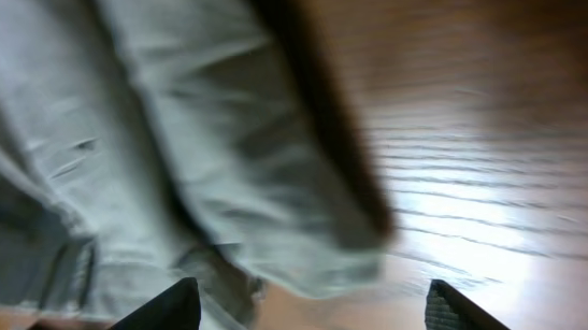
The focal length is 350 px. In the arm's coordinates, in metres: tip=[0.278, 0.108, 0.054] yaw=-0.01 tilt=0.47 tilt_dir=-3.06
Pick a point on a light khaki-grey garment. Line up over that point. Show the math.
Light khaki-grey garment: pixel (139, 111)
Where the gripper would land: (385, 198)
Error right in the picture ~ -0.100 m
Error up in the picture ~ 0.033 m
Picture right, in the arm's axes = (cos(yaw), sin(yaw)) = (cos(-0.01), sin(-0.01)) = (1.000, -0.010)
Picture up, in the arm's axes = (-sin(yaw), cos(yaw)) = (0.010, 1.000)
Move = error right * picture right + error up * picture up = -0.100 * (1.000, -0.010) + 0.033 * (0.010, 1.000) = (-0.100, 0.034) m
Goal = tip + move = (0.278, 0.108) + (-0.100, 0.034) = (0.178, 0.142) m
Length of the move = sqrt((-0.100)**2 + 0.034**2) = 0.106 m
Lined up already (within 0.02 m)? 0.106 >= 0.02, so no
